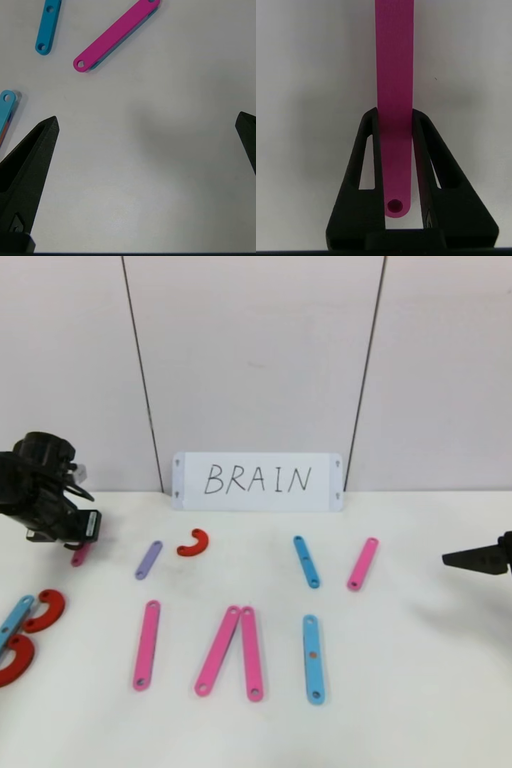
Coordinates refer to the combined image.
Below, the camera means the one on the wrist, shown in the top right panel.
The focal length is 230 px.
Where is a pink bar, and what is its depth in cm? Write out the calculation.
Location: (395, 71)
Edge pixels: (377, 109), (412, 109)
Size in pixels = 412 - 377 = 35 px
True size ~ 1.7 cm
Depth = focal length * true size / size in pixels = 230 * 1.7 / 35 = 11.2 cm
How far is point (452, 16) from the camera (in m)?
0.127
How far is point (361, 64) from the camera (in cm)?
13.2
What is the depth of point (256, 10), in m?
0.129
